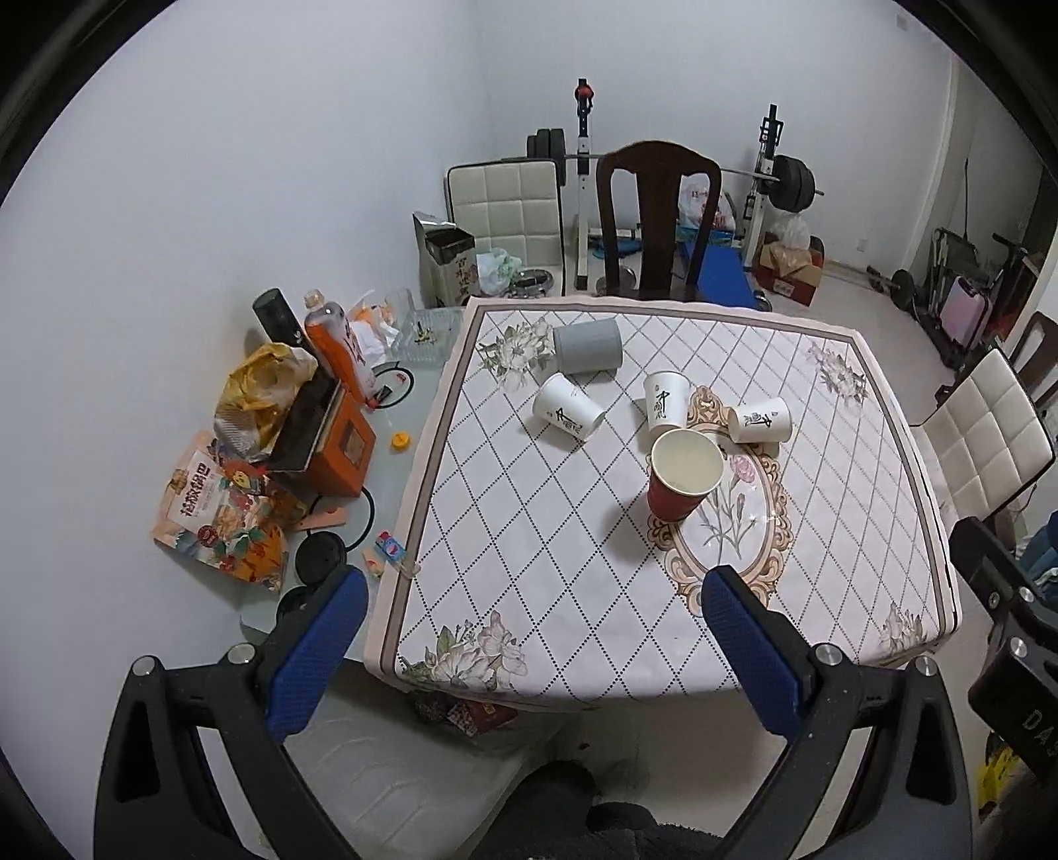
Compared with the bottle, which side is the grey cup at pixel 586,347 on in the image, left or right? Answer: right
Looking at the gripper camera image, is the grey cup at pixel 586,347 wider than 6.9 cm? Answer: yes
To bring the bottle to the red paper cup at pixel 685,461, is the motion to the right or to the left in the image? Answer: right
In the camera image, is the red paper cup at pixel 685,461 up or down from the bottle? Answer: down
